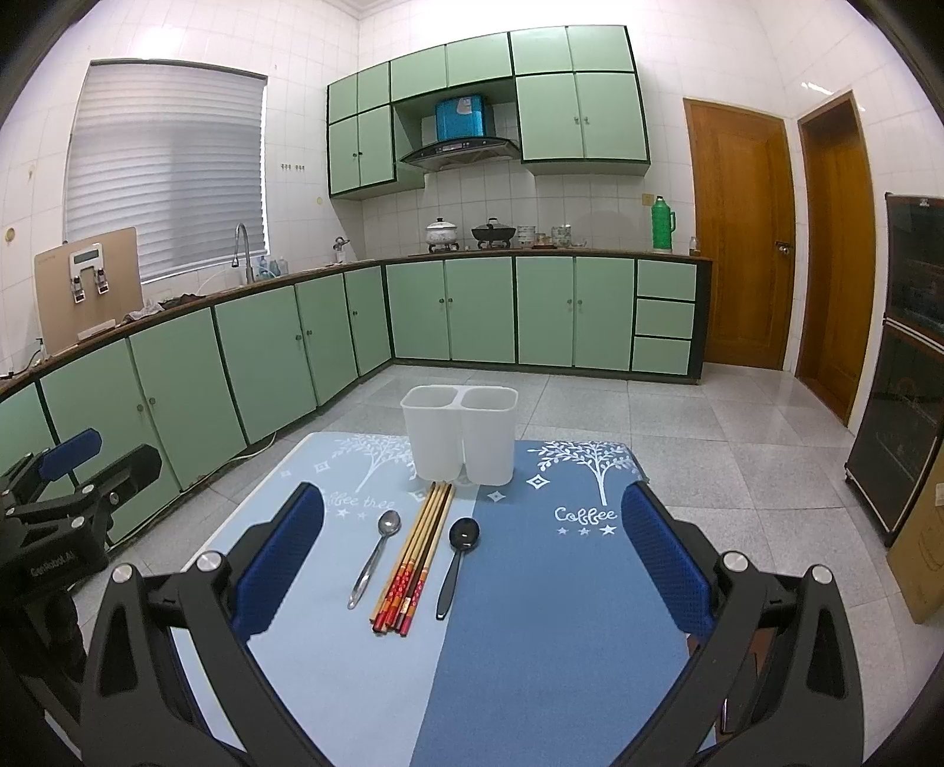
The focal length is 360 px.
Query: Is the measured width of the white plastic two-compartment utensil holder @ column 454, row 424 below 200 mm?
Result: Yes.
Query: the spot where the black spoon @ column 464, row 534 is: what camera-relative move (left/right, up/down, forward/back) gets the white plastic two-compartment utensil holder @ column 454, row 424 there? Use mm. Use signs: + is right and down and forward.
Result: [14, 120, -72]
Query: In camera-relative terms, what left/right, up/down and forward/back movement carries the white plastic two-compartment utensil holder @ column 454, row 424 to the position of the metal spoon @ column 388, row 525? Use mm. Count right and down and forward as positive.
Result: [-79, 122, -50]
